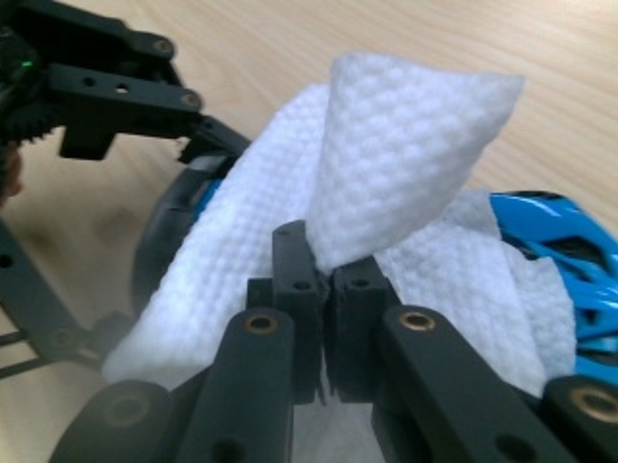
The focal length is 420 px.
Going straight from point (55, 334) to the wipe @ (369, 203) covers 8.2 cm.
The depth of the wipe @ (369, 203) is 8.5 cm.
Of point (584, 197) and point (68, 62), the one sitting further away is point (584, 197).
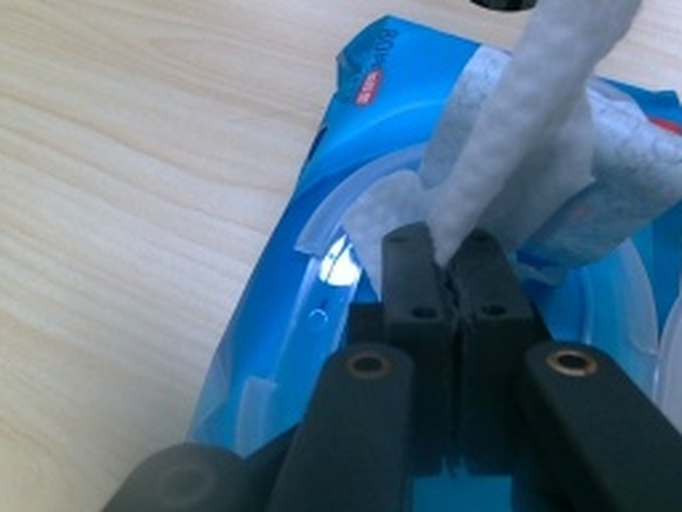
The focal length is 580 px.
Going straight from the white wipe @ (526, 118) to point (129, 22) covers 24.3 cm.
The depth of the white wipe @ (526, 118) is 7.8 cm.
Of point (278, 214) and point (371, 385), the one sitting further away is point (278, 214).
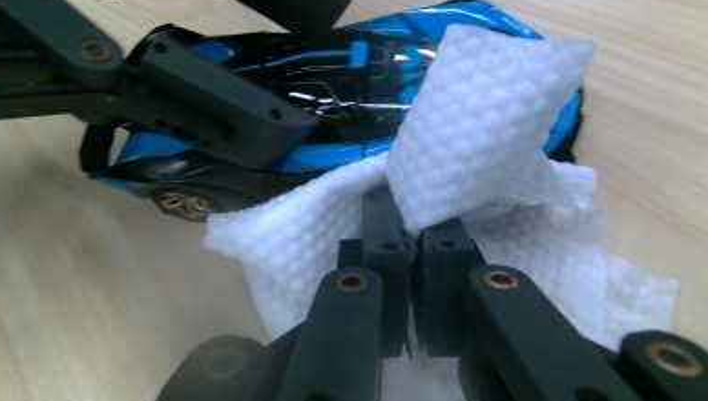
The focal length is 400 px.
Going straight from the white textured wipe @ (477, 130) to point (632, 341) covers 3.7 cm.
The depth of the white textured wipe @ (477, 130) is 6.5 cm.
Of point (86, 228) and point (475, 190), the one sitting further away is point (86, 228).
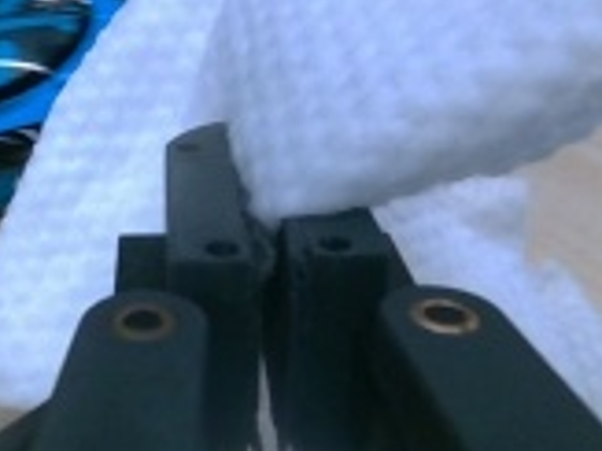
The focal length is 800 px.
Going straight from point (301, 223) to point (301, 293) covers 0.8 cm.
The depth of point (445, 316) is 6.9 cm.
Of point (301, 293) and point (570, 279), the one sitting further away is point (570, 279).
